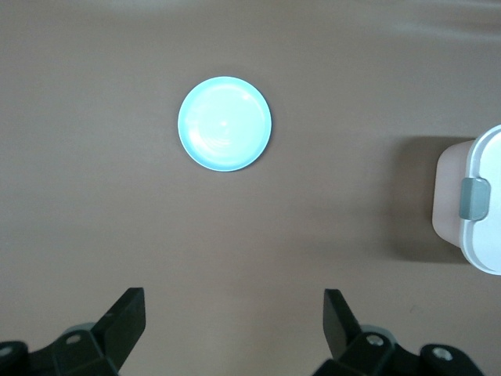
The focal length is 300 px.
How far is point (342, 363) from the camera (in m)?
0.088
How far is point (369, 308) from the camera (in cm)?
63.7
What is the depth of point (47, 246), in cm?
65.0
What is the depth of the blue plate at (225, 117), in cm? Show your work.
Physical size: about 18.5 cm
Edge pixels: (224, 77), (224, 171)
Size in the image = 171 - 77 = 94 px
Depth = focal length * physical size / size in the image = 300 * 18.5 / 94 = 59.0 cm
